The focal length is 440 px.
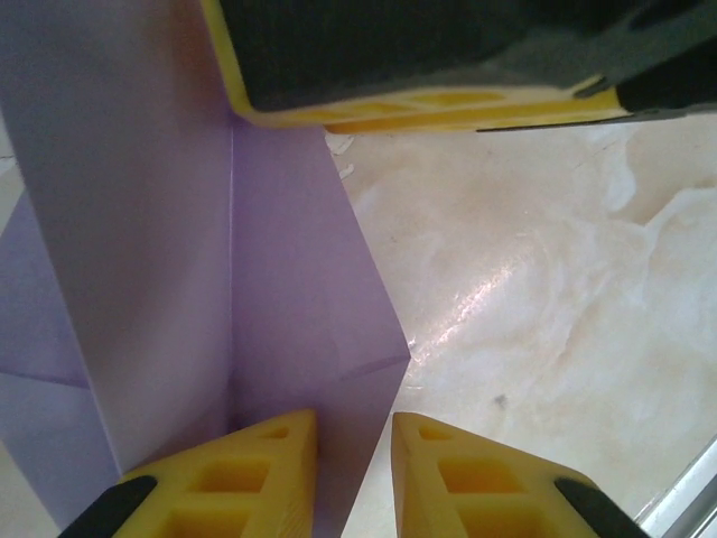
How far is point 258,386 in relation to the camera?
0.104m

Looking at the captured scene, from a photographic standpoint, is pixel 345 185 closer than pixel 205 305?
No

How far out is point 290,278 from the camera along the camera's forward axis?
0.337ft

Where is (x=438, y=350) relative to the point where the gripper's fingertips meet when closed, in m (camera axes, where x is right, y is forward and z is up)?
(0.023, 0.027, 0.013)

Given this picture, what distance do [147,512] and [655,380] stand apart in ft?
0.463

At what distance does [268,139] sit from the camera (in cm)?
10.3

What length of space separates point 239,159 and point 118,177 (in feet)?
0.105

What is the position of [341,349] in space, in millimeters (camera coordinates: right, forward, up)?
(-2, 104, -18)

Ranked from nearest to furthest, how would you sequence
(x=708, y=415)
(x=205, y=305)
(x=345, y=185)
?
(x=205, y=305) → (x=345, y=185) → (x=708, y=415)

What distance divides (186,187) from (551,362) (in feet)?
0.353

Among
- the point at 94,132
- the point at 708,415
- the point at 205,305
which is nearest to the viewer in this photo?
the point at 94,132

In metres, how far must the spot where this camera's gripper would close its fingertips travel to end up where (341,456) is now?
0.013

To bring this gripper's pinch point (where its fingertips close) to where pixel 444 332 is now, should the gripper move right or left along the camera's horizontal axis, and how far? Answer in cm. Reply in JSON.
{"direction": "right", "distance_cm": 2.5}

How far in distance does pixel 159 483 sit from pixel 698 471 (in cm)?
15.7

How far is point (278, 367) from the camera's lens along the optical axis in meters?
0.103

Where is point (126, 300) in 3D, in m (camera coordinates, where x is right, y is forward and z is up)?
(-0.040, 0.077, -0.005)

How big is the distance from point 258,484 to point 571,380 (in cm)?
9.7

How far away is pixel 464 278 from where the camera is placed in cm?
12.1

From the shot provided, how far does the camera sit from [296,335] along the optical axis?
0.337 ft

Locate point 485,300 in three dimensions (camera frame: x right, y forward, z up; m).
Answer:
(0.037, 0.122, -0.008)

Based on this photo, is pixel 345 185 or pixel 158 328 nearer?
pixel 158 328

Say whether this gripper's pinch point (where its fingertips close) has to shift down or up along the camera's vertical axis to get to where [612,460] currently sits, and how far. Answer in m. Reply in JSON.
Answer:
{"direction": "down", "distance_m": 0.022}

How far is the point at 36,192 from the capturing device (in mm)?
65

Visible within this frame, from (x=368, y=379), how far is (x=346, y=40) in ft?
0.263

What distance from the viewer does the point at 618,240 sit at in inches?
5.04

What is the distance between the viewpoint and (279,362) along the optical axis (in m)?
0.103

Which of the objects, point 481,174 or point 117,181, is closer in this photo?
point 117,181
